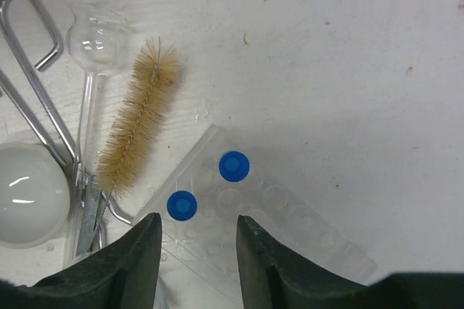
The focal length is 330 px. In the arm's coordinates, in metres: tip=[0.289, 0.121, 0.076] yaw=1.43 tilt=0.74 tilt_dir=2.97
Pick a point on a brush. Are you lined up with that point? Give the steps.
Brush: at (154, 69)
Going straight down, the gripper lands at: (196, 192)
Offset right in the image ≈ -0.026 m
Offset up in the image ≈ 0.080 m
Image right, in the arm's axes = (cos(yaw), sin(yaw)) = (cos(1.43), sin(1.43)) = (0.140, 0.990)
Image up, in the arm's axes = (-sin(yaw), cos(yaw)) = (-0.990, 0.140)
Move = offset right × image right + offset up × image up = -0.026 × (0.140, 0.990) + 0.080 × (-0.990, 0.140) = (-0.083, -0.015) m
Target = tip + move = (0.289, 0.121) + (-0.083, -0.015) = (0.206, 0.106) m
Distance to move = √((-0.083)² + (-0.015)²) = 0.084 m
Lined up (within 0.02 m)? 0.084 ≥ 0.02, so no
